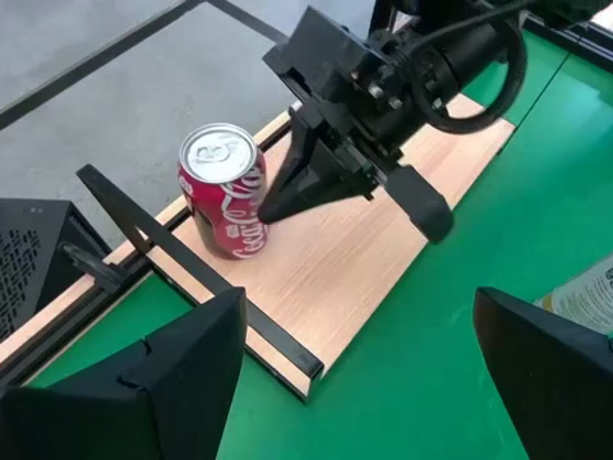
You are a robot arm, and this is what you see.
From the viewpoint of this photo, the surface at (65, 96) is 1.7 metres away.
From the viewpoint of this photo, the surface at (161, 199) is 1.4 metres away.
From the viewpoint of this photo, the surface at (455, 280) is 0.5 metres away.
From the viewpoint of this photo, the surface at (68, 197) is 1.4 metres away.
From the viewpoint of this photo, the surface at (81, 45) is 1.8 metres away.
From the viewpoint of this photo, the surface at (243, 106) is 1.7 metres away.
